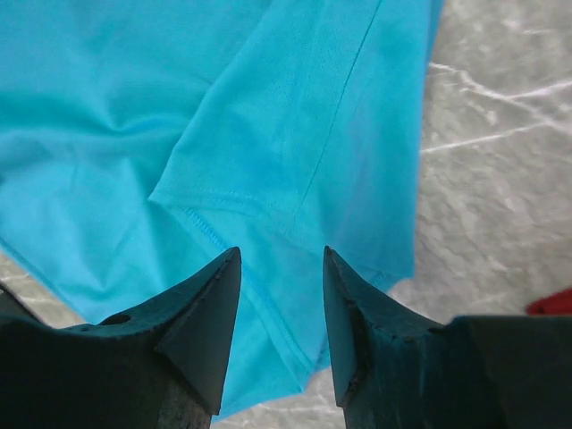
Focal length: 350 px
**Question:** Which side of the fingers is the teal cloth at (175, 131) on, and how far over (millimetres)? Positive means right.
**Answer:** -70

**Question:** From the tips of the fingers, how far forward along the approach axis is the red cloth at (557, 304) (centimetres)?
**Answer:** 3

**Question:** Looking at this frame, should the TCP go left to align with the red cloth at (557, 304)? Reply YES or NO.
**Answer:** NO

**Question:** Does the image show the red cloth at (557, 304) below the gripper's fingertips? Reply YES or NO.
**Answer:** YES

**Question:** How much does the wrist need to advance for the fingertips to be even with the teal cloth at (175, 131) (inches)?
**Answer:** 4

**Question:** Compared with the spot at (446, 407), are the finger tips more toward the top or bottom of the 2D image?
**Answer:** top

